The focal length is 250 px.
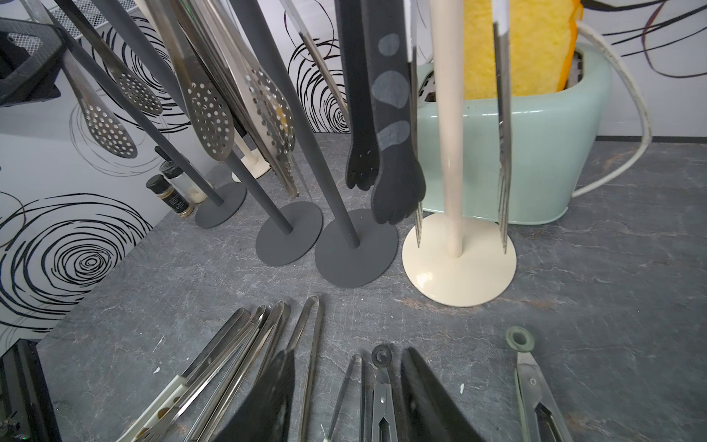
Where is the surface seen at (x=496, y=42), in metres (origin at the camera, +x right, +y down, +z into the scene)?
(0.069, -0.076, 0.113)

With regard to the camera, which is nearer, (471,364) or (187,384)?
(471,364)

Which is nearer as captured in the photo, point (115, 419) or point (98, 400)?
point (115, 419)

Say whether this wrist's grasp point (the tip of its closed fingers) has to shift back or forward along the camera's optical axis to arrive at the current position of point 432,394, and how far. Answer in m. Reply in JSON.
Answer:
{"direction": "back", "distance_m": 0.026}

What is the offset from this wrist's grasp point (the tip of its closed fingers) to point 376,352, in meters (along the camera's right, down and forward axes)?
(0.034, 0.094, 0.194)

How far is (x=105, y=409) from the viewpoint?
377mm

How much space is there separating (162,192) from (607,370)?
0.784 metres

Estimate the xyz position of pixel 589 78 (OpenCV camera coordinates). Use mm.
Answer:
(214, -116, 216)

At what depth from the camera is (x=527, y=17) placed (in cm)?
21.4

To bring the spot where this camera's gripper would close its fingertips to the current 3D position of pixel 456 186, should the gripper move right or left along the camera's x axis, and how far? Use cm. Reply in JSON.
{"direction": "right", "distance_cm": 10.7}

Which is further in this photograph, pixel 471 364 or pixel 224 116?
pixel 471 364

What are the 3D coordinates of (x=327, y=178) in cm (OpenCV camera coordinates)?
(-2.3, -4.7, 29.8)

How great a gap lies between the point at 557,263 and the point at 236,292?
18.36 inches

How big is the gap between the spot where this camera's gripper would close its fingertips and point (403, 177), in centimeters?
10.1

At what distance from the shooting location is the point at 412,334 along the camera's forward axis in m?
0.297

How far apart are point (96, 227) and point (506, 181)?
0.871 m

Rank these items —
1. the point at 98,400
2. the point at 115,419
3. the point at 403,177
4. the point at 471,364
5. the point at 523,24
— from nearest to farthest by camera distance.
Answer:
the point at 403,177
the point at 523,24
the point at 471,364
the point at 115,419
the point at 98,400

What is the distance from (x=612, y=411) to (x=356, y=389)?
0.229 metres

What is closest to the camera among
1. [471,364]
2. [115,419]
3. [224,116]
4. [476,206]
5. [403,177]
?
[403,177]

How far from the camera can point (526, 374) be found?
231 mm

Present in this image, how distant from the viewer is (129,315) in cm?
48.5

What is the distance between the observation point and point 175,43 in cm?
15.9

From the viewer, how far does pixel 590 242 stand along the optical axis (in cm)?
29.2

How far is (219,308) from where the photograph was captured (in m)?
0.420

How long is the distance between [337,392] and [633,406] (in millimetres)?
268

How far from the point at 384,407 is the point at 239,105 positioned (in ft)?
0.934

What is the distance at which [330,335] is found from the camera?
328mm
